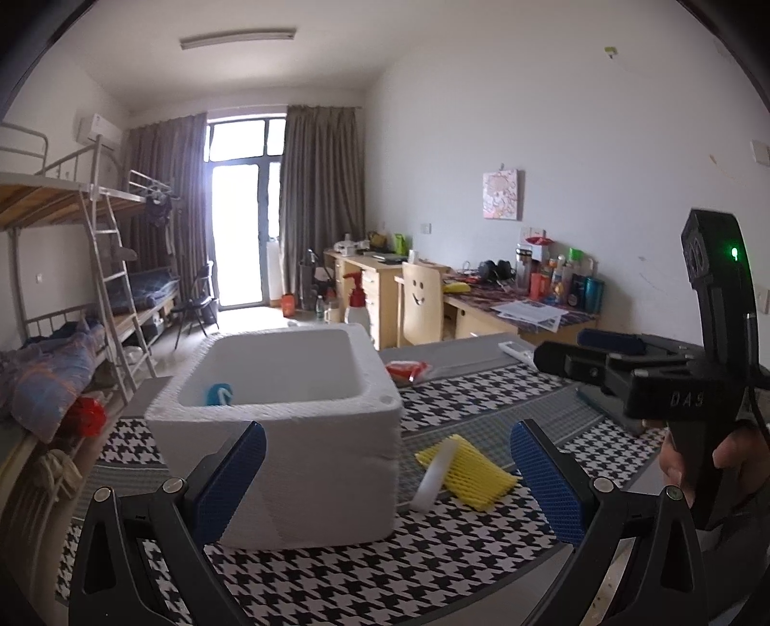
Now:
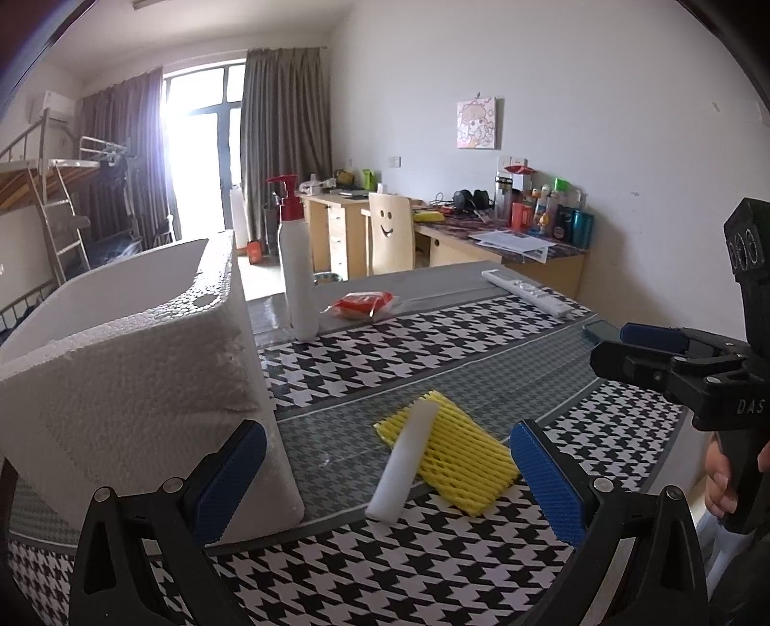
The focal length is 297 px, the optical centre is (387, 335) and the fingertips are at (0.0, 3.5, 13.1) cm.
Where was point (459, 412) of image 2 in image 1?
[473, 448]
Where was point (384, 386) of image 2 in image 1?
[421, 430]
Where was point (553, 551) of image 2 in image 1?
[532, 537]
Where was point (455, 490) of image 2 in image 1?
[467, 494]
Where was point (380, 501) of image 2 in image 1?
[418, 499]
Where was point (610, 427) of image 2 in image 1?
[594, 455]
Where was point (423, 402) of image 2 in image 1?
[448, 441]
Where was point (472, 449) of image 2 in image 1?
[480, 470]
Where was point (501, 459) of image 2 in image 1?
[499, 476]
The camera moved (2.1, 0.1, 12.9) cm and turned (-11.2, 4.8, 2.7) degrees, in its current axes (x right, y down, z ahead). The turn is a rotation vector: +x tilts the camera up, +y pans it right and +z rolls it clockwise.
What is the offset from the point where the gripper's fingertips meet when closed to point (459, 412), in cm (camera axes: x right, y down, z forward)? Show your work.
Match in image 1: (473, 448)
Lens distortion: too large to triangulate
Estimated depth ≈ 24.6 cm
Right of the camera ≈ 6.3 cm
Down from the camera ≈ 6.6 cm
Offset = (right, down, depth) - fingertips = (6.3, 6.6, 24.6) - (0.0, 3.5, 13.1) = (6.3, 3.1, 11.5) cm
Is that point where the fingertips would close? no
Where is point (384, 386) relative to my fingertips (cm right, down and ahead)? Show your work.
Match in image 1: (421, 430)
Lens distortion: too large to triangulate
Estimated depth ≈ 29.4 cm
Right of the camera = (x - centre x) * depth / focal length = (384 - 387) * 29.4 / 297 = -0.3 cm
Down from the camera = (y - centre y) * depth / focal length = (386 - 335) * 29.4 / 297 = 5.0 cm
Offset = (right, down, depth) - fingertips = (-0.3, 5.0, 29.4) - (0.0, 3.5, 13.1) = (-0.3, 1.5, 16.3) cm
Is that point where the fingertips would close? no
